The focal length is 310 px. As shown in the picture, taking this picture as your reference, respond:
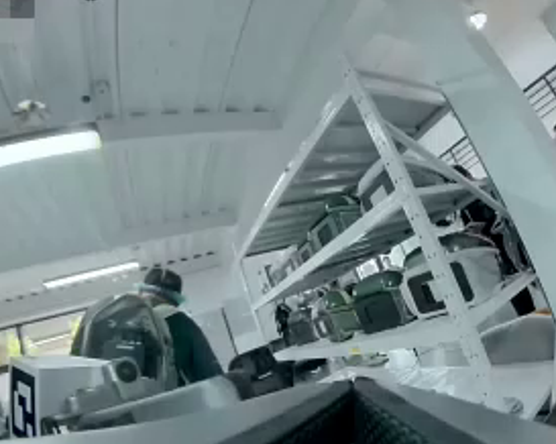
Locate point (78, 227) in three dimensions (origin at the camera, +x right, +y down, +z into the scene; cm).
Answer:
(-215.9, 5.3, 321.8)

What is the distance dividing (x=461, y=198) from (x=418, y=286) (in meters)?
0.496

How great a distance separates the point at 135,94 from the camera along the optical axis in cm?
195.3

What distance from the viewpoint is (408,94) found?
1.087 metres

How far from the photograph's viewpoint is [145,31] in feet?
5.104

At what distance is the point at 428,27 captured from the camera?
1.039m

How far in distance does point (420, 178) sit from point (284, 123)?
5.132 ft

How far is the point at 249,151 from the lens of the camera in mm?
2944

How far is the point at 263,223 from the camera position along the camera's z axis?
1871 millimetres

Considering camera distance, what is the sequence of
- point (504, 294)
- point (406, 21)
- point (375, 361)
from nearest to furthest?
point (504, 294) → point (406, 21) → point (375, 361)

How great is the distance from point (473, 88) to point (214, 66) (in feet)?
5.215

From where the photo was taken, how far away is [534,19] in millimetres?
3946

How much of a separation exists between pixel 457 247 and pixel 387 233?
507 mm

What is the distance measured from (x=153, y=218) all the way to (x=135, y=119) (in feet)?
5.478

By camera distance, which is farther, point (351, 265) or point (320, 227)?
point (351, 265)

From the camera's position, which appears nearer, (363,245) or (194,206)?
(363,245)

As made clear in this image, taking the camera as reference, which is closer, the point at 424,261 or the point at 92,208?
the point at 424,261

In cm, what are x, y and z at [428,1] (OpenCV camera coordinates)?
(57.5, -93.7, 101.0)

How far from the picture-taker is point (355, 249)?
1.500 meters

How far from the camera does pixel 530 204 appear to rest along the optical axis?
814 millimetres

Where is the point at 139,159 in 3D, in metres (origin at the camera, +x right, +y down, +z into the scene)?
(-1.172, -0.510, 2.581)

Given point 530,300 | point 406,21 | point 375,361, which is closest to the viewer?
point 406,21

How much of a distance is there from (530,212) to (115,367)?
1.153 meters
